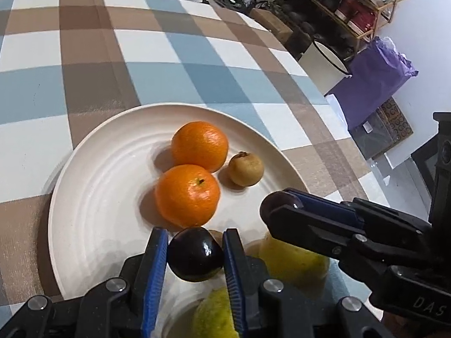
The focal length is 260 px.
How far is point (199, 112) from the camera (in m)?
0.203
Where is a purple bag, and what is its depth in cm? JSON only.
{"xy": [376, 81], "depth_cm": 100.3}
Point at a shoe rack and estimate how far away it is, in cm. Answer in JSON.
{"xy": [350, 0], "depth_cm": 100.0}
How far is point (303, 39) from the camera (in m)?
1.290
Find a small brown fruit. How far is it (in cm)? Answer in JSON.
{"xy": [246, 169], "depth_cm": 19.3}
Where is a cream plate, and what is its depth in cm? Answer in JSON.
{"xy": [83, 208], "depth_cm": 14.4}
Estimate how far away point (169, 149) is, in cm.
19.6
